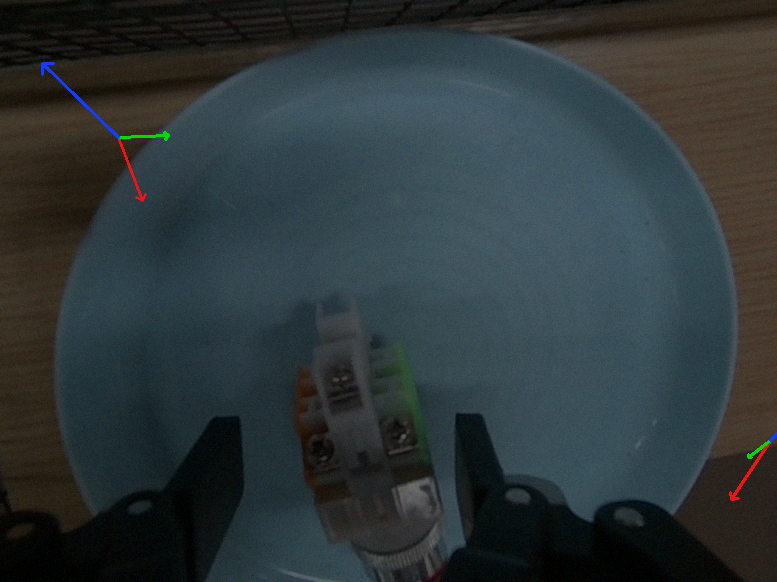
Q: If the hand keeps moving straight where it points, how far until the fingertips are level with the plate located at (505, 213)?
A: 1.2 cm
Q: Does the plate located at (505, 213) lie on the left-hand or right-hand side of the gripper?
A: Right
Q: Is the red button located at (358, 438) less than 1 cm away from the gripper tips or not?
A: Nope
